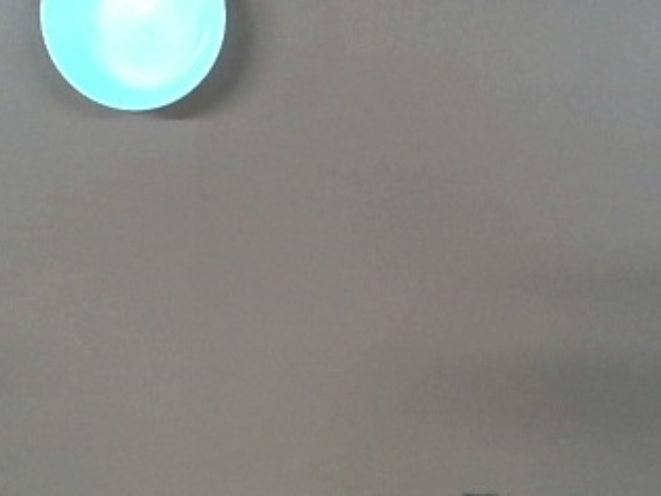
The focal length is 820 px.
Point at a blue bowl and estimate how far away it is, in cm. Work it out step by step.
Position in the image: (134, 13)
Opposite edges: (39, 14), (227, 14)
Span in pixels = 227 - 39 = 188 px
Real span ≈ 12.2 cm
Depth = focal length × real span / span in pixels = 820 × 12.2 / 188 = 53.2 cm
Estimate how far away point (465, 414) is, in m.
0.600
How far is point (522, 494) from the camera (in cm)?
60.9
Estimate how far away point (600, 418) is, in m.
0.596
